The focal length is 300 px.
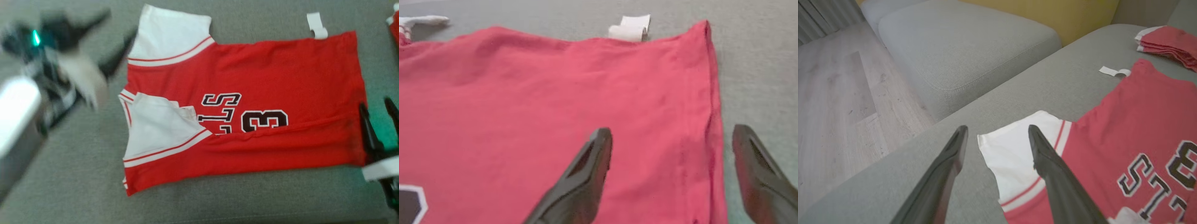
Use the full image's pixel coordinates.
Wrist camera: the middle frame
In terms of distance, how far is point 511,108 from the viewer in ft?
0.675

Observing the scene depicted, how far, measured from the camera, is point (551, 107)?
197mm

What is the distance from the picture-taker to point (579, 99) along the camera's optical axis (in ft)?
0.643

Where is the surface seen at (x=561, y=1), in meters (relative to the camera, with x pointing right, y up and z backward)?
(-0.038, 0.118, -0.337)

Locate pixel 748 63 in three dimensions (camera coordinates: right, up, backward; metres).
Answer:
(0.102, 0.034, -0.189)

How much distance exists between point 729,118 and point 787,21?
0.129 meters

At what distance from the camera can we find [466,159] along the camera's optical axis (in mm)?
186

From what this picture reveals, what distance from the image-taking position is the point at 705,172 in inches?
5.27

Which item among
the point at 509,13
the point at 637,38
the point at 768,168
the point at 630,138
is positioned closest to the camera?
the point at 768,168

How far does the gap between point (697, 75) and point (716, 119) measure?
0.120 feet

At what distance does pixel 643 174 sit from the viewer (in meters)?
0.146

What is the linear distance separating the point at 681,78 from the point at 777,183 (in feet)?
0.391

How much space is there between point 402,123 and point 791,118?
0.242m

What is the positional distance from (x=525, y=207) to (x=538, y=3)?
0.253 m

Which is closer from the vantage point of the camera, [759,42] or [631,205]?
[631,205]

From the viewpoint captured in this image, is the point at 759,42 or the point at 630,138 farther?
the point at 759,42

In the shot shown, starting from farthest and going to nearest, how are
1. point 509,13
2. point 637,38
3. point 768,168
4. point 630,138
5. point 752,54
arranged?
point 509,13 > point 637,38 > point 752,54 > point 630,138 > point 768,168

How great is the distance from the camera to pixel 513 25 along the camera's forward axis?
30.2 centimetres

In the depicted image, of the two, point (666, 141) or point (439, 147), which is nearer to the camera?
point (666, 141)

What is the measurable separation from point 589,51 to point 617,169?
0.343 feet

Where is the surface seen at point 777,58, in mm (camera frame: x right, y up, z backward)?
(123, 38, -187)

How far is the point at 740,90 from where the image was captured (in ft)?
0.568

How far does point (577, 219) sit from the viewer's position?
7.8 cm
